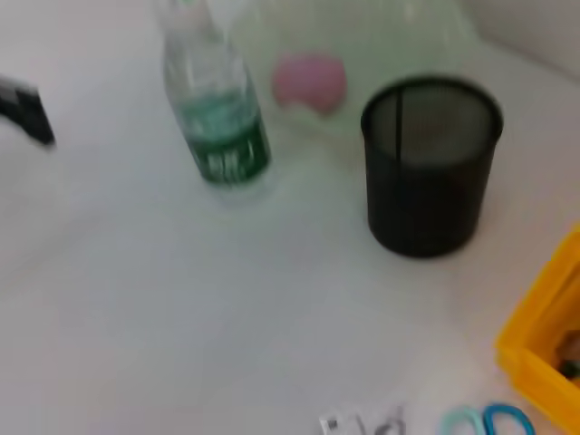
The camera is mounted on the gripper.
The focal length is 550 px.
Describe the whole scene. A blurry view of a white surface shows a clear bottle with a green label, a rounded pink object by some pale green material, and a black cup-shaped holder. Part of a yellow container is at the right edge, with what look like blue and teal scissor handles and some small silvery items along the bottom. A dark object also pokes in from the left edge.
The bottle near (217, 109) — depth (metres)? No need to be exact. about 0.37 m
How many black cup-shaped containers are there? Just one.
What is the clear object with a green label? It is a plastic bottle.
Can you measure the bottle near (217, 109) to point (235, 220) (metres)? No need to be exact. about 0.10 m
